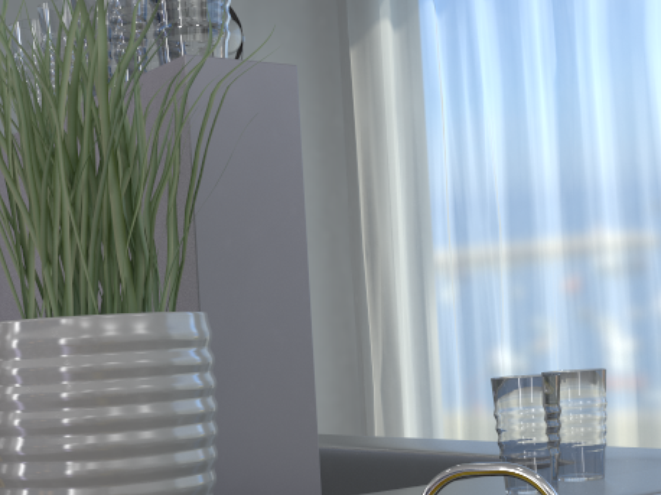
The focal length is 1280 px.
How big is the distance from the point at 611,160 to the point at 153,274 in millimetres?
3955

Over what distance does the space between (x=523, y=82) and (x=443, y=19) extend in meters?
0.54

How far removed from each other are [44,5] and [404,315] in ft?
15.0

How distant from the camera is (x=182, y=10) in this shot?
3.50ft

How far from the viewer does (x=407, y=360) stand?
5744mm

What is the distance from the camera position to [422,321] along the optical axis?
5585mm

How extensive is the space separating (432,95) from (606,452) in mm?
4061

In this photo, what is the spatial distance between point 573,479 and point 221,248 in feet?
1.80

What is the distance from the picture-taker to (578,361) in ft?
15.6

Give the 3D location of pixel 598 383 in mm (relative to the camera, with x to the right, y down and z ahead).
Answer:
(287, 145, 1351)

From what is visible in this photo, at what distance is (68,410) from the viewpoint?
80cm

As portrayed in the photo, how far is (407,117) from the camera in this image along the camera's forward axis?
5664 millimetres

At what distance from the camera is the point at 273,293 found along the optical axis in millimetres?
1018

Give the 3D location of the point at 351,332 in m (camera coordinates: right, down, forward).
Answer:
(0.10, 0.41, 6.18)

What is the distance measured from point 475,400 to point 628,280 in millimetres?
1030

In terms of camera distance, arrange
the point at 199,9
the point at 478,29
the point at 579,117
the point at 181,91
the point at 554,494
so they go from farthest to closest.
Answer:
the point at 478,29, the point at 579,117, the point at 199,9, the point at 181,91, the point at 554,494

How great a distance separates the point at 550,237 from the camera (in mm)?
4942

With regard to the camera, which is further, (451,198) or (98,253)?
(451,198)

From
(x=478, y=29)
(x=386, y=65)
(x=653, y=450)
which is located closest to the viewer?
(x=653, y=450)

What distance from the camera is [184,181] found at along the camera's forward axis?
1.00 m

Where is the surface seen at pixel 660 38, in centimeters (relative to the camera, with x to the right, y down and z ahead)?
(115, -73, 445)

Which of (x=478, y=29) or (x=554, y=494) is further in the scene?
(x=478, y=29)

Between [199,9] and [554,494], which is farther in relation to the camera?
[199,9]
